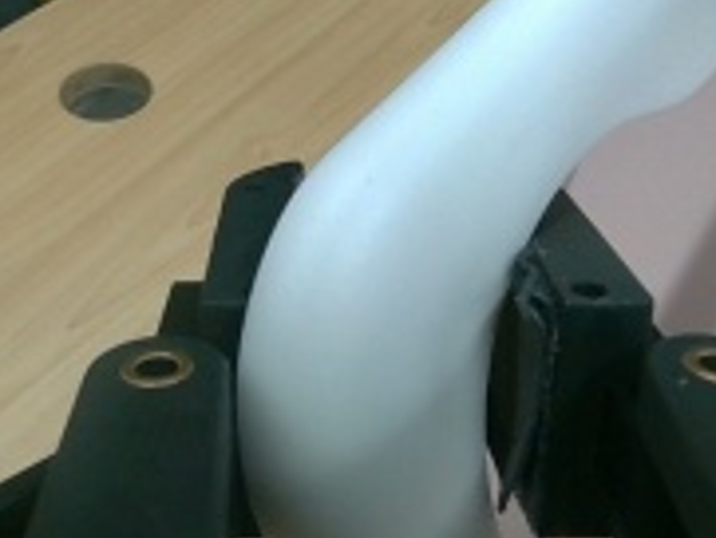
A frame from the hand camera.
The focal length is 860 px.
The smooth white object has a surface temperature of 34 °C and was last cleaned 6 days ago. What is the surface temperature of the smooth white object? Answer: 34 °C
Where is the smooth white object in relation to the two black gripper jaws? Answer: The white object is between the two black jaws.
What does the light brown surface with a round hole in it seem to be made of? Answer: Wood
What depth does the camera see the handle located at column 421, row 274 at? Answer in a sentence. Answer: The estimated depth of the handle located at column 421, row 274 from the camera is 0.087 m.
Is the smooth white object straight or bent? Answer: Bent
Tell me: the point at column 1, row 350 or the point at column 318, row 33, which is nearer the camera? Answer in a sentence. Answer: Checking the point at column 1, row 350 against the point at column 318, row 33, the one with less depth is the point at column 1, row 350.
